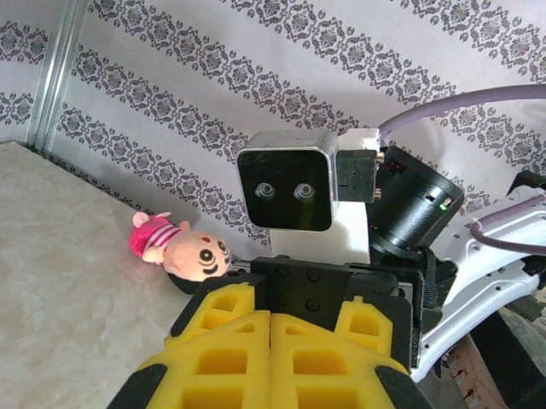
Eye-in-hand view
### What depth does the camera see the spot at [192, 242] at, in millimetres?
Close to 550 millimetres.

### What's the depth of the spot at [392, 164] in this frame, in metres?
The spot at [392, 164] sits about 0.215 metres away.

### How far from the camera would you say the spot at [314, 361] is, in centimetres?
About 7.2 centimetres.

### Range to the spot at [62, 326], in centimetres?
Roughly 41.2 centimetres from the viewpoint.

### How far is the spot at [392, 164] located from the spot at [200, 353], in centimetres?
About 18.2 centimetres, straight-line.

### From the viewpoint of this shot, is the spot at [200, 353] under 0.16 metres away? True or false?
true

